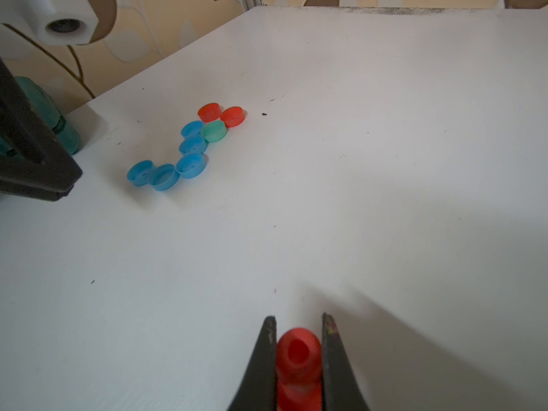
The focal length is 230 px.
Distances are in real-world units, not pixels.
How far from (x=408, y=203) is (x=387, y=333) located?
80mm

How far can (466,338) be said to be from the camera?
100 millimetres

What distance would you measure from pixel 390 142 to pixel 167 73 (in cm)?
39.3

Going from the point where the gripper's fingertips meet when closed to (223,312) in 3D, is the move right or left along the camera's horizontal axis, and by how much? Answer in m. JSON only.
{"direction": "left", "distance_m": 0.041}

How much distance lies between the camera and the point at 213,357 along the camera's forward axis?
129mm

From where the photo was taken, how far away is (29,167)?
0.426ft

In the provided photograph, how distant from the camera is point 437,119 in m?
0.19

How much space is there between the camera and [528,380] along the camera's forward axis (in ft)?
0.28

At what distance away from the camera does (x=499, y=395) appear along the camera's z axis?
0.285 ft

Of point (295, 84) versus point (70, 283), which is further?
point (295, 84)

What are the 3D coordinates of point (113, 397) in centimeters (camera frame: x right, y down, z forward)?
(-8.3, 9.4, 13.3)

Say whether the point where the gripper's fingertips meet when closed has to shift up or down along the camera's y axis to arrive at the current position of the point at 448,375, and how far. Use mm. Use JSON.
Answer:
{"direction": "down", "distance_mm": 22}

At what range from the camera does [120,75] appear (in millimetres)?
482

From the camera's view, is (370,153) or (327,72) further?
(327,72)

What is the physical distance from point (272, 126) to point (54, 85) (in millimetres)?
433

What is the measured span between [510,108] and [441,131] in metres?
0.06

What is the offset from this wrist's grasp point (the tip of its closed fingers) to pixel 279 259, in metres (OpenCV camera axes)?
(-0.007, -0.017, 0.056)

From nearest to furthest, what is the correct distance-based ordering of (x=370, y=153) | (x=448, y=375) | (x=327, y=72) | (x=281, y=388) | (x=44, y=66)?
(x=281, y=388)
(x=448, y=375)
(x=370, y=153)
(x=327, y=72)
(x=44, y=66)

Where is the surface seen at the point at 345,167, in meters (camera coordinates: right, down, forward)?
(0.059, -0.029, 0.182)

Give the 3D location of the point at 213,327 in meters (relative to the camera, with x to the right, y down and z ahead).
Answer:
(-0.034, 0.065, 0.138)

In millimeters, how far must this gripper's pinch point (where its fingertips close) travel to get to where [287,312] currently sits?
36

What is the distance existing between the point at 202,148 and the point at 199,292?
0.14m

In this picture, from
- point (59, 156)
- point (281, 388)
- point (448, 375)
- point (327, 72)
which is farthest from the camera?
point (327, 72)

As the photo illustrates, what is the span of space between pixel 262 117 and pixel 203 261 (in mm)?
160

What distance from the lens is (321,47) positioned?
327 mm

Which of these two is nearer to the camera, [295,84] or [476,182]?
[476,182]

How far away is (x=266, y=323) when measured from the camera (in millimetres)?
83
